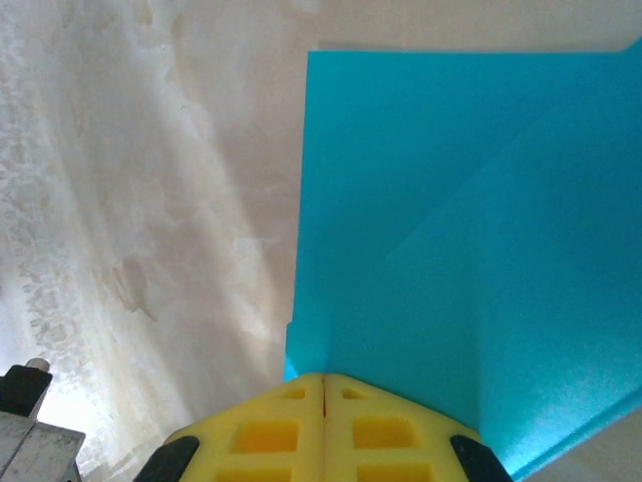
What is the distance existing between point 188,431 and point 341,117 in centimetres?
6.3

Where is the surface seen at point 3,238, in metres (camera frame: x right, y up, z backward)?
(-0.356, 0.008, -0.438)

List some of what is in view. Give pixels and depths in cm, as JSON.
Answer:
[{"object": "paper", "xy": [451, 222], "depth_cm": 6.6}]

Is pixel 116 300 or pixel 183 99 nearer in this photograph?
pixel 183 99

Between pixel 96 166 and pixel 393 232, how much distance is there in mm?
159

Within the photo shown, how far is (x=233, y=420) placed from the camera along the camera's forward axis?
0.07 metres

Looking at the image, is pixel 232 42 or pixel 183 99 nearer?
pixel 232 42

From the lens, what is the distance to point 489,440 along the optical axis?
6.8 centimetres

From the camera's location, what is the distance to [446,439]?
63mm

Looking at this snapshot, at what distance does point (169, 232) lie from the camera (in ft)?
0.45

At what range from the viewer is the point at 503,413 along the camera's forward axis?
6.6cm

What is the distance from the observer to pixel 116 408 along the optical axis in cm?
23.8

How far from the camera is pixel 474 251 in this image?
64 millimetres

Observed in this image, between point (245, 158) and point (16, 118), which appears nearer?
point (245, 158)

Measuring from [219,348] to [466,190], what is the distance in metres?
0.10

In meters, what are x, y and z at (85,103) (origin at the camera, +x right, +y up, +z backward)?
(-0.103, 0.062, -0.171)

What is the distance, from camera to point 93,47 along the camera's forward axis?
15.3cm

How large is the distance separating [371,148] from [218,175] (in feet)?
0.17
